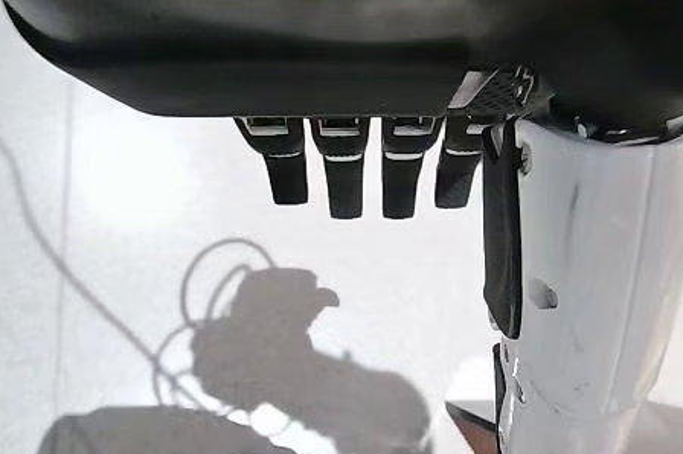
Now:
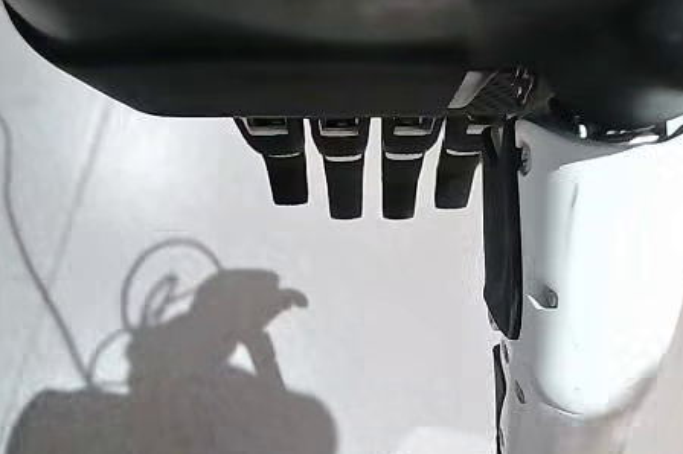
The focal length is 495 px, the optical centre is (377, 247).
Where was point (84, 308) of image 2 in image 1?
[102, 322]
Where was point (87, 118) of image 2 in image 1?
[53, 131]
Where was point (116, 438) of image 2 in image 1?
[169, 441]
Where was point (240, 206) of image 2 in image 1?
[231, 185]
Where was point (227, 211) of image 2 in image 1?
[220, 192]
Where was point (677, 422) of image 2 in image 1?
out of view
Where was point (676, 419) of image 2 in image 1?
out of view
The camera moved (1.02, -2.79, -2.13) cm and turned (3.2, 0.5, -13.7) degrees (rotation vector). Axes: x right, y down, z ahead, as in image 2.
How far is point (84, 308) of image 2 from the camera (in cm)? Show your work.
Same point in image 1: (102, 322)
Lens distortion: small
With the camera's turn undone = (102, 322) rotated by (-3.2, -0.5, 13.7) degrees = (81, 282)
Disparity in y = 282 - 308 = -26 px
Pixels from centre = 282 - 247 = 35 px
Depth = (focal length * move down - pixels from centre * move ahead) / disparity = (495 * (-2.79) - 35 * (-2.13)) / (-26) = (-1381.05 - (-74.55)) / (-26) = -1306.5 / (-26) = 50.2 cm
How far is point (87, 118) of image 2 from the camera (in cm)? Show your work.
Same point in image 1: (53, 131)
Lens distortion: small
With the camera's turn undone = (53, 131) rotated by (-3.2, -0.5, 13.7) degrees = (85, 86)
Disparity in y = 86 - 118 = -32 px
Pixels from centre = 86 - 247 = -161 px
Depth = (focal length * move down - pixels from centre * move ahead) / disparity = (495 * (-2.79) - (-161) * (-2.13)) / (-32) = (-1381.05 - 342.93) / (-32) = -1723.98 / (-32) = 53.9 cm
